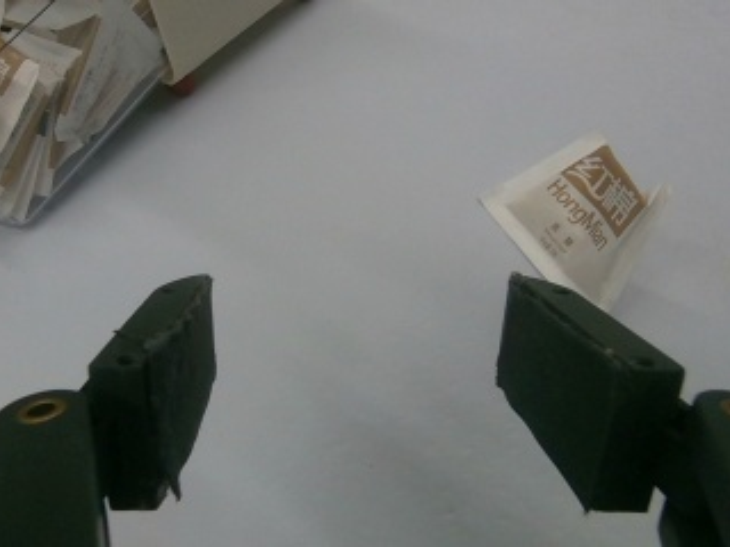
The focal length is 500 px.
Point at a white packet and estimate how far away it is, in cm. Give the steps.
Pixel: (573, 210)
Endpoints: (535, 266), (617, 162)
Size in pixels = sqrt((617 - 535)**2 + (266 - 162)**2) = 132 px
Real size ~ 4.4 cm
Distance = focal length * real size / size in pixels = 500 * 4.4 / 132 = 16.7 cm
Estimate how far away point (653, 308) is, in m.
0.169
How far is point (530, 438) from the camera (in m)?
0.147
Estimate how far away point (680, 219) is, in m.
0.190
